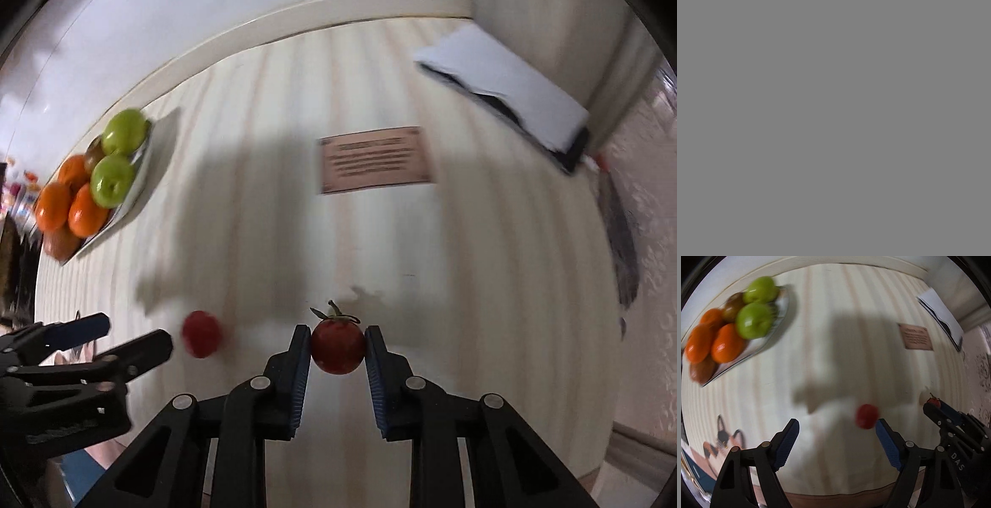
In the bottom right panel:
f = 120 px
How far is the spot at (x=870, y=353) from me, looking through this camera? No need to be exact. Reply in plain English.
The spot at (x=870, y=353) is at a depth of 15 centimetres.
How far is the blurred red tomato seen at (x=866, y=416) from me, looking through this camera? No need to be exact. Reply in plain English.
The blurred red tomato seen at (x=866, y=416) is at a depth of 13 centimetres.
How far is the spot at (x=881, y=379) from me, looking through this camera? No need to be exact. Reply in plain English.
The spot at (x=881, y=379) is at a depth of 15 centimetres.
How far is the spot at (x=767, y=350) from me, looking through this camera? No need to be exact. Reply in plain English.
The spot at (x=767, y=350) is at a depth of 15 centimetres.
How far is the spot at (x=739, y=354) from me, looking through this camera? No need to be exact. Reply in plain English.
The spot at (x=739, y=354) is at a depth of 13 centimetres.
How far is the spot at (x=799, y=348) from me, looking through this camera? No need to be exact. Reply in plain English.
The spot at (x=799, y=348) is at a depth of 15 centimetres.
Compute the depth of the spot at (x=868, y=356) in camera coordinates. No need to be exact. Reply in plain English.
Relative to the camera, the spot at (x=868, y=356) sits at a depth of 15 centimetres.
